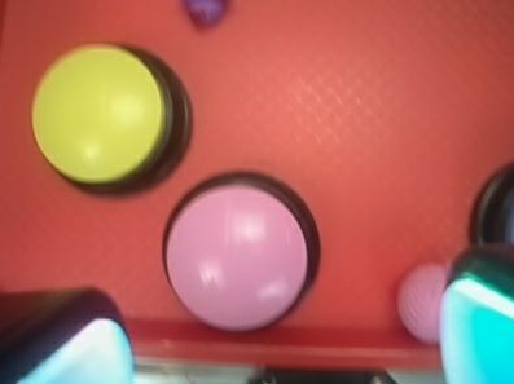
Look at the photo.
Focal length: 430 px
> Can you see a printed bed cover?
No.
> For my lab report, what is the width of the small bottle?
Not in view.
